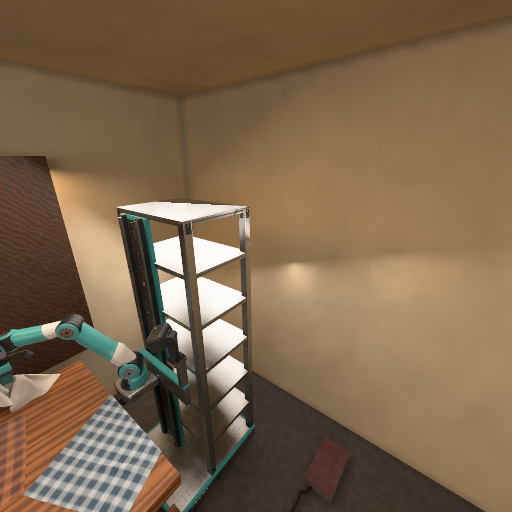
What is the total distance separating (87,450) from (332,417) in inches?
64.37

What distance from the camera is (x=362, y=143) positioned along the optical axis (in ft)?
4.233

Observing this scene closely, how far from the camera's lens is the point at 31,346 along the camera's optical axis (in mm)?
1426

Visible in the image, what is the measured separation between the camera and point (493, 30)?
924 millimetres

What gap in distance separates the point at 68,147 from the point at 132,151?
0.386m

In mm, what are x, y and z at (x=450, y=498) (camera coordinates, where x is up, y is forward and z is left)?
(-1428, 1501, -1145)

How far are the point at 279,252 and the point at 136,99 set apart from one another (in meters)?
1.436

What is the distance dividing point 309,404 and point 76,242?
6.872ft

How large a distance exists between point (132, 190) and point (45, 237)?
0.653m

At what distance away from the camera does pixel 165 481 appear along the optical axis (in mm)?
932

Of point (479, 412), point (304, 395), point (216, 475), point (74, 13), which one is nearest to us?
point (74, 13)

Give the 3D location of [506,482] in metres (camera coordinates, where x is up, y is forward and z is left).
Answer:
(-1.184, 1.333, -1.310)

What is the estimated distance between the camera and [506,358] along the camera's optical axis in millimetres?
1181

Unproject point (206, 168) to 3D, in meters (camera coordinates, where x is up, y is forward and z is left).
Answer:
(0.693, 2.019, 0.392)

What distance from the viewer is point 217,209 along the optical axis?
1166 mm

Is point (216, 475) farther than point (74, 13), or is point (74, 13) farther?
point (216, 475)

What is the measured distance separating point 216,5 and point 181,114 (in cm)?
134.3

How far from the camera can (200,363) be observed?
3.939 ft

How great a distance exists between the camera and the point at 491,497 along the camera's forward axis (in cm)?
140.2

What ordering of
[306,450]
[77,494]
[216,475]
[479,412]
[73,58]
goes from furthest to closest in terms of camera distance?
[306,450]
[216,475]
[479,412]
[73,58]
[77,494]

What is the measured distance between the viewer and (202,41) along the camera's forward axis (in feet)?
3.436

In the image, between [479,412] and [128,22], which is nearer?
[128,22]

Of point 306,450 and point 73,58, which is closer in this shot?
point 73,58
